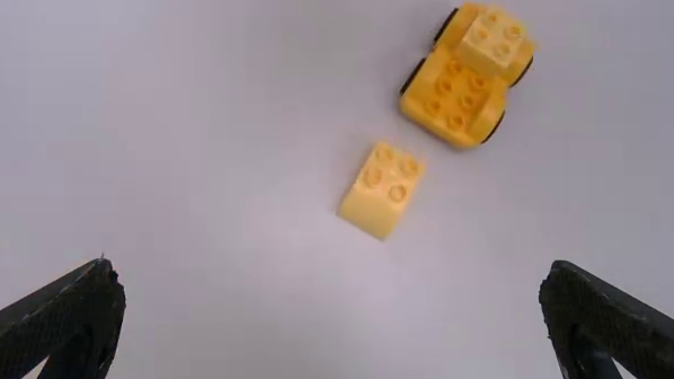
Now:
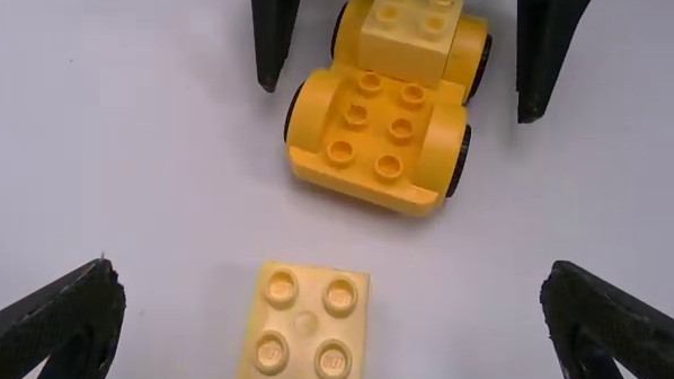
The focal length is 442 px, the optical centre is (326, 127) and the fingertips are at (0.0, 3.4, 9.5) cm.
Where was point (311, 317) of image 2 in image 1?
[394, 171]
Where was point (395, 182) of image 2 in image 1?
[457, 130]
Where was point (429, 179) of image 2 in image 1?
[475, 134]
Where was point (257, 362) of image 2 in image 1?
[366, 180]
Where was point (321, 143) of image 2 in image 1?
[426, 100]
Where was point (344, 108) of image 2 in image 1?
[440, 82]
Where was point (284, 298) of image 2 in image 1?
[386, 159]
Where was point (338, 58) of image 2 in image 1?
[440, 46]
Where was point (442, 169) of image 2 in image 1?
[483, 131]
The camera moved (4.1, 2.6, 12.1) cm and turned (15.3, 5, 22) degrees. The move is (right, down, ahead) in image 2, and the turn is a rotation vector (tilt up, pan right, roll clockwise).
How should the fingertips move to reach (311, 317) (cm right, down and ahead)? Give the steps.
In image 1: (394, 171)
Lens distortion: small
With the camera's turn undone = (394, 171) rotated by (-15.3, -5, -22) degrees = (394, 269)
Shift in x = 394 - 311 = 83 px
Pixels from centre = 394 - 326 = 68 px
Depth = (focal length * move right - pixels from centre * move ahead) / shift = (442 * 4.1 - 68 * 12.1) / 83 = (1812.2 - 822.8) / 83 = 989.4 / 83 = 11.9 cm
Right of the camera = (x - centre x) * depth / focal length = (311 - 326) * 11.9 / 442 = -0.4 cm
Down from the camera = (y - centre y) * depth / focal length = (317 - 127) * 11.9 / 442 = 5.1 cm
From the fingertips = (right, down, depth) - fingertips = (-0.4, 5.1, 11.9) - (0.0, 3.4, 9.5) = (-0.4, 1.7, 2.4) cm
Between the fingers? no
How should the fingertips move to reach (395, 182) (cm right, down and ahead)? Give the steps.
In image 1: (457, 130)
Lens distortion: small
With the camera's turn undone = (457, 130) rotated by (-15.3, -5, -22) degrees = (433, 204)
Shift in x = 433 - 395 = 38 px
Pixels from centre = 433 - 326 = 107 px
Depth = (focal length * move right - pixels from centre * move ahead) / shift = (442 * 4.1 - 107 * 12.1) / 38 = (1812.2 - 1294.7) / 38 = 517.5 / 38 = 13.6 cm
Right of the camera = (x - centre x) * depth / focal length = (395 - 326) * 13.6 / 442 = 2.1 cm
Down from the camera = (y - centre y) * depth / focal length = (182 - 127) * 13.6 / 442 = 1.7 cm
From the fingertips = (right, down, depth) - fingertips = (2.1, 1.7, 13.6) - (0.0, 3.4, 9.5) = (2.1, -1.7, 4.1) cm
Between the fingers? no
